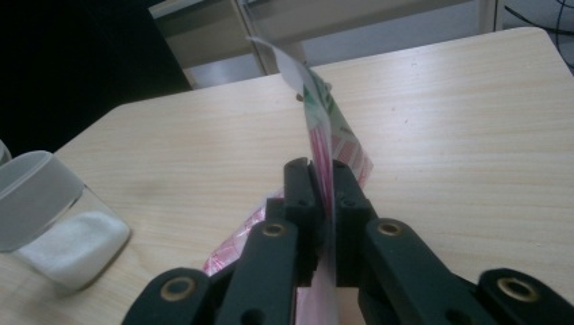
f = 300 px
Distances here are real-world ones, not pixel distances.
### Between point x=443, y=22 and point x=432, y=237, how far is it?
2296 mm

### Using depth, how far is point x=192, y=71 from point x=163, y=244?
2398 mm

### depth of point x=192, y=71
2421 mm

### hey which is further back, point x=266, y=57 or point x=512, y=117
point x=266, y=57

### Depth-wise, point x=163, y=244 or point x=443, y=22: which comes first?
point x=163, y=244

### If you measured from the camera, would point x=432, y=237 or point x=368, y=308 be closer?
point x=368, y=308

